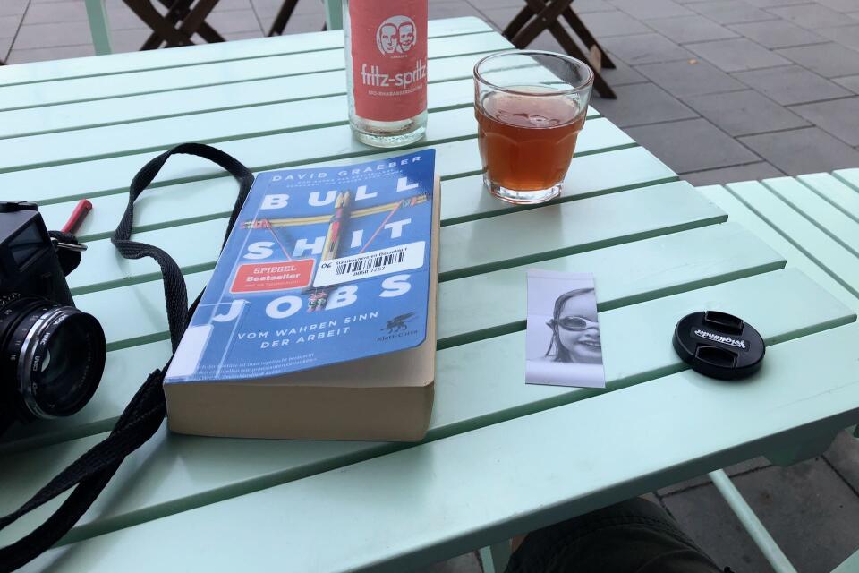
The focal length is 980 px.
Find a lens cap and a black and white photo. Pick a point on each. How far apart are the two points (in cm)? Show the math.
Lens cap: at (718, 345), depth ≈ 49.9 cm
Black and white photo: at (563, 330), depth ≈ 52.1 cm
Offset across the image ≈ 7.6 cm
Depth offset = 52.1 − 49.9 = 2.2 cm
Total distance = √(offset across the image² + depth offset²) = √(7.6² + 2.2²) = 7.9 cm
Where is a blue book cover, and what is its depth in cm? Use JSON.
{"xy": [316, 273], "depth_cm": 50.3}
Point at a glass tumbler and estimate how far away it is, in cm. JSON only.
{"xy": [530, 120], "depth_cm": 61.6}
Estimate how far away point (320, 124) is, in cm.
74.6
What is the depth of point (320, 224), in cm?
54.7
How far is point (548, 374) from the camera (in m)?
0.495
